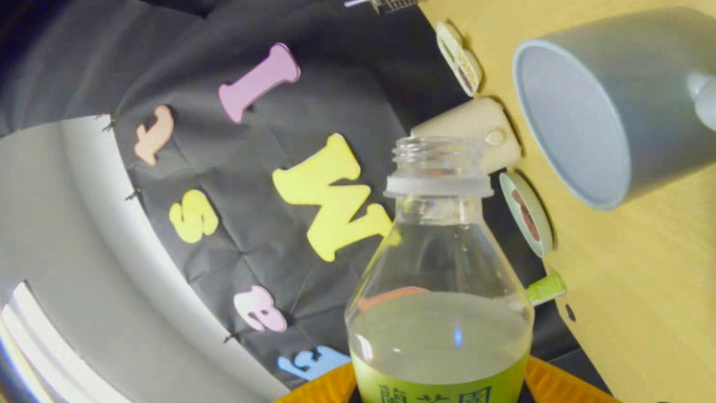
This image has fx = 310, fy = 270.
Q1. Compared with the surface at x=352, y=152, is the grey cup at pixel x=624, y=106 farther from the camera?
A1. no

Q2. what depth is the uncapped juice bottle at pixel x=439, y=326 at
A2. 7.8 centimetres from the camera.

Q3. For this image, is the surface at x=356, y=26 less than 40 centimetres away from the camera?
A3. no

